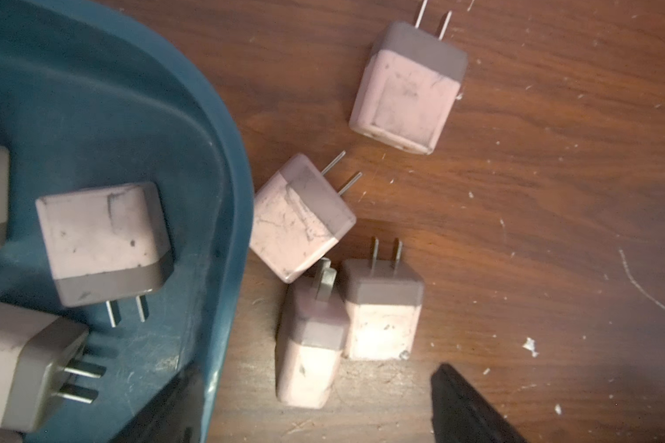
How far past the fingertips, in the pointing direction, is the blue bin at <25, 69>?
3.0 inches

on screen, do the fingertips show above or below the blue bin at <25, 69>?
below

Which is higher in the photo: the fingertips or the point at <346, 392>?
the fingertips

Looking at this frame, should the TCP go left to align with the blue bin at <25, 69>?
yes

